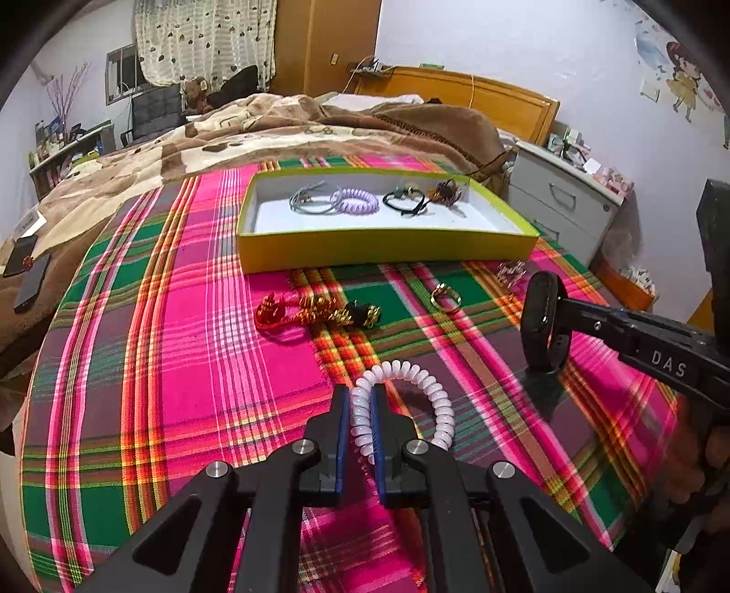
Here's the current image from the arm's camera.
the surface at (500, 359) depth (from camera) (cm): 16.8
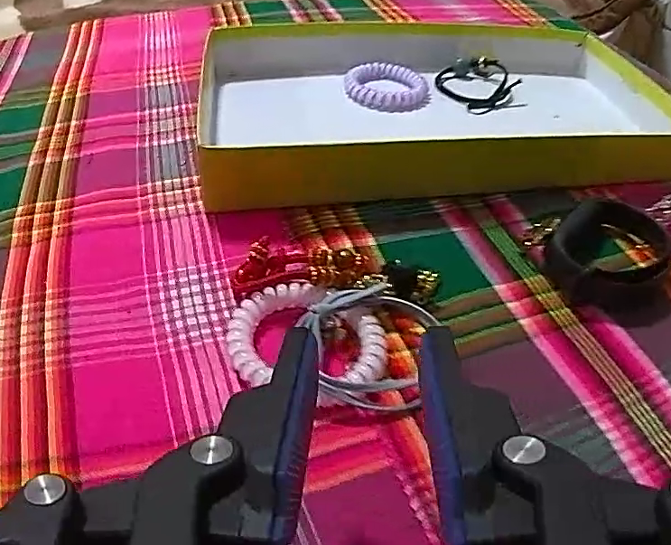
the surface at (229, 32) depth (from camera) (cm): 32.9
